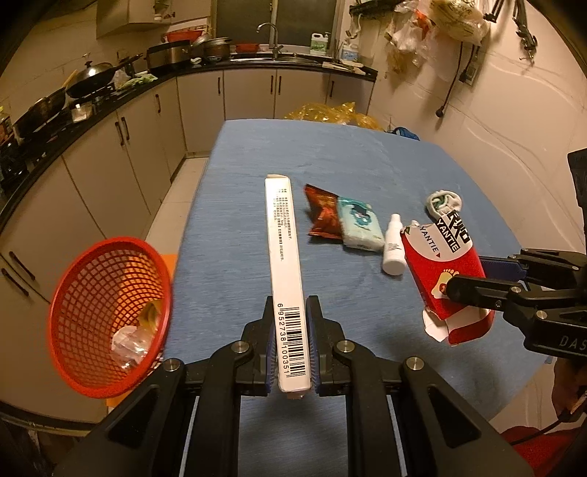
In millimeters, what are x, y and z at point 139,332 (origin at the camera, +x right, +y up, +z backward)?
(-241, -139, -275)

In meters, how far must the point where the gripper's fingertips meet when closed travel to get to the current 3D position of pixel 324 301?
0.10

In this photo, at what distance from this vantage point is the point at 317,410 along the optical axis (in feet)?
0.51

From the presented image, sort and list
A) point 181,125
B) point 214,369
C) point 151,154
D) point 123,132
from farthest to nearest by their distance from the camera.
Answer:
1. point 181,125
2. point 151,154
3. point 123,132
4. point 214,369

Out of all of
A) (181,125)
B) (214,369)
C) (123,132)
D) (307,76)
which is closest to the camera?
(214,369)

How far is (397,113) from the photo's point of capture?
1.05 metres

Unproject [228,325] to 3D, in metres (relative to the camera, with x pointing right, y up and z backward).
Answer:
(-0.060, -0.076, -0.197)

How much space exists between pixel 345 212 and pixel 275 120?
38.5cm

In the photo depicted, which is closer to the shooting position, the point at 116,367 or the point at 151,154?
the point at 116,367

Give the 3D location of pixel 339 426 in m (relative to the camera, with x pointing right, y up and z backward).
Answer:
(0.041, -0.158, -0.144)

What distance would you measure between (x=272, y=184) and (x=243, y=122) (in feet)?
1.58

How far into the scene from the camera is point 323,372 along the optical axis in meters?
0.07

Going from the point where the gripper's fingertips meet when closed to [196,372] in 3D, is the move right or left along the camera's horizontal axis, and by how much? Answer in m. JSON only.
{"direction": "left", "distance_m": 0.035}

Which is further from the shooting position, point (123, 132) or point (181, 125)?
point (181, 125)

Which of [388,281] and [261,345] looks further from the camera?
[388,281]

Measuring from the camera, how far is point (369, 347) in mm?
195

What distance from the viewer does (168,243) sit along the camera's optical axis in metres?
1.12

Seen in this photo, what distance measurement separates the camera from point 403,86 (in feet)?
3.05

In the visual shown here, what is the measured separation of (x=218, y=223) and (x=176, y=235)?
41.18 inches

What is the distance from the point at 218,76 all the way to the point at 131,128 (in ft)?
2.43

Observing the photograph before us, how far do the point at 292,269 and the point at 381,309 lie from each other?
163 millimetres

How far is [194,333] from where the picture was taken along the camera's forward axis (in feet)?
0.61

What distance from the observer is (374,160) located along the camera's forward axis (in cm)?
43.7

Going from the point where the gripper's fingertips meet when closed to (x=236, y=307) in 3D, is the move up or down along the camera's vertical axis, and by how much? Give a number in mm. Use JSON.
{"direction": "down", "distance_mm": 27}

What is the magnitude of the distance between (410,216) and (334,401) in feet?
0.97

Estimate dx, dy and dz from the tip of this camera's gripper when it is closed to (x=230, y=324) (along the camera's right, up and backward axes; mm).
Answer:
(-58, -40, -67)

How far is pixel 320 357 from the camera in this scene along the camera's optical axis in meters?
0.08
